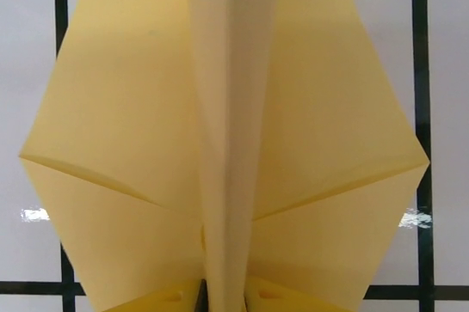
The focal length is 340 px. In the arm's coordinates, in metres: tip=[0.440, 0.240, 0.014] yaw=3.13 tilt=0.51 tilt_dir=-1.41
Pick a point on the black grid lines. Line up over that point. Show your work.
Black grid lines: at (61, 3)
Where the gripper would land: (220, 295)
Gap right in the picture ~ -0.044 m
Gap up in the picture ~ 0.084 m
Picture right, in the arm's axes = (cos(yaw), sin(yaw)) = (cos(3.13), sin(3.13)) = (-1.000, 0.012)
Picture up, in the arm's axes = (-sin(yaw), cos(yaw)) = (-0.012, -1.000)
Move = gap right * picture right + gap up * picture up = -0.044 * (-1.000, 0.012) + 0.084 * (-0.012, -1.000) = (0.043, -0.085) m
Target = tip + move = (0.440, 0.240) + (0.043, -0.085) = (0.483, 0.155) m
Length of the move = sqrt(0.043**2 + (-0.085)**2) = 0.095 m
Already lined up (within 0.02 m)? 0.095 >= 0.02, so no
